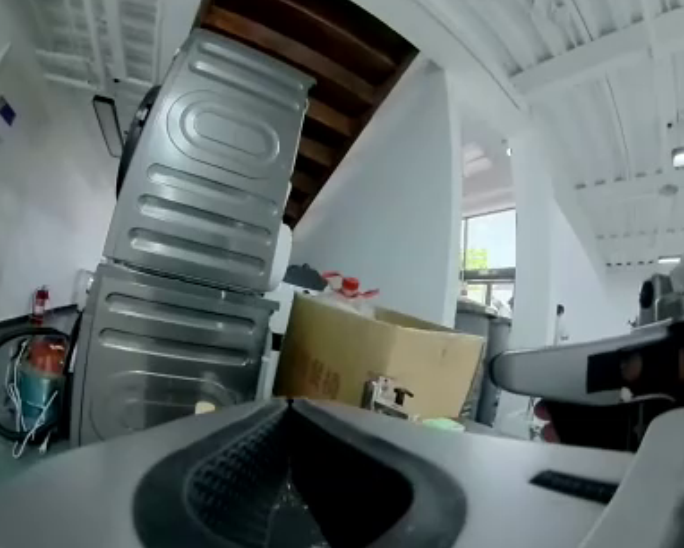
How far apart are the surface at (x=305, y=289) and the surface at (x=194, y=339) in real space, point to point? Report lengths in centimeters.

86 centimeters

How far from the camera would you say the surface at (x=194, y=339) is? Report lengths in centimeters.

64 centimeters

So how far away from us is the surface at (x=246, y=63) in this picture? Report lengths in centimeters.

72 centimeters

